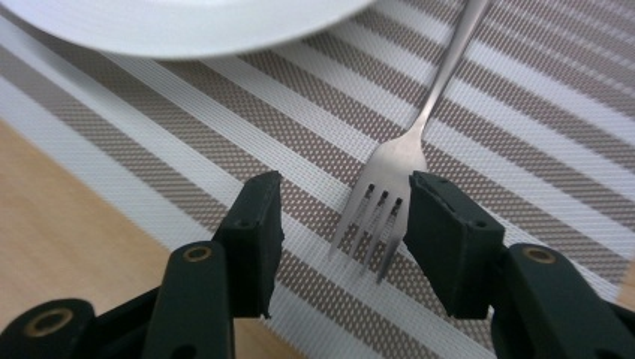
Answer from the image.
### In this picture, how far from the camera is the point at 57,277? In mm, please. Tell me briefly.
Its depth is about 124 millimetres.

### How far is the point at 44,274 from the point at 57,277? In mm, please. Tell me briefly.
About 6 millimetres apart.

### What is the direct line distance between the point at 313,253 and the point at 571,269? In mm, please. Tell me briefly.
It comes to 81 millimetres.

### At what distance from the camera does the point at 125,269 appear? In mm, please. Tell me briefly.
Close to 125 millimetres.

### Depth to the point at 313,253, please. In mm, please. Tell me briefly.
125 millimetres or so.

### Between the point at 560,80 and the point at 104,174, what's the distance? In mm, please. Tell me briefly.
I'd say 201 millimetres.

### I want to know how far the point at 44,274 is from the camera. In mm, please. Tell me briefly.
The depth is 125 millimetres.

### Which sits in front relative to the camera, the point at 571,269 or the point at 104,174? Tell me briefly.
The point at 571,269 sits closer.

